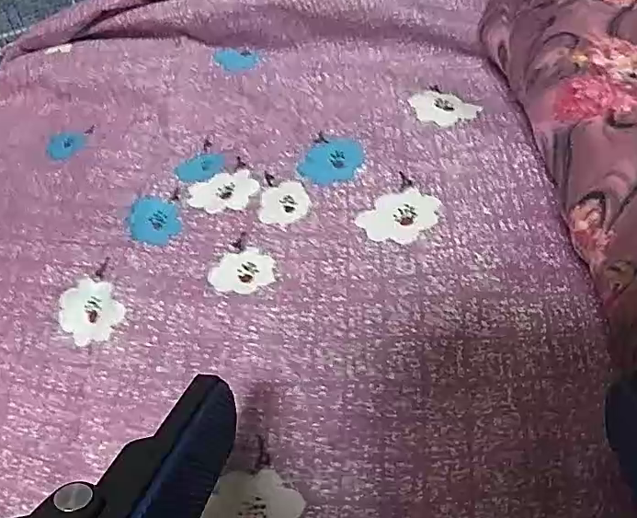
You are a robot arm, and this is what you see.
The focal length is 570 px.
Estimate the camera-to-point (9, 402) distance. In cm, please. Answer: 15.3 centimeters
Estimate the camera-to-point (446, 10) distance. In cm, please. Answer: 22.1 centimeters
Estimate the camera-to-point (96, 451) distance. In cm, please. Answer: 14.0 centimeters
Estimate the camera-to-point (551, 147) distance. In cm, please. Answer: 15.8 centimeters
